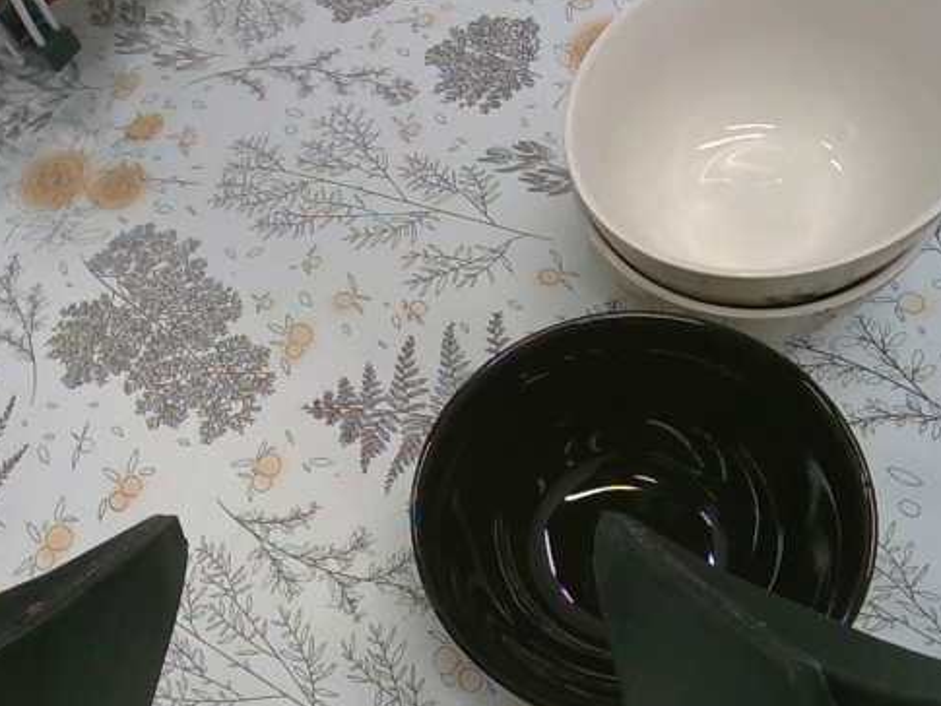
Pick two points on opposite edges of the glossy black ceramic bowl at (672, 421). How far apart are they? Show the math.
Actual size ≈ 11.1 cm
Edge pixels: (430, 600), (837, 411)
Size in pixels = √((837 − 430)² + (600 − 411)²) = 449 px
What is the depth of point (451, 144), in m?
0.35
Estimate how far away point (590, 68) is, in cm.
24.4
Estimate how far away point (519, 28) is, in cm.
37.2
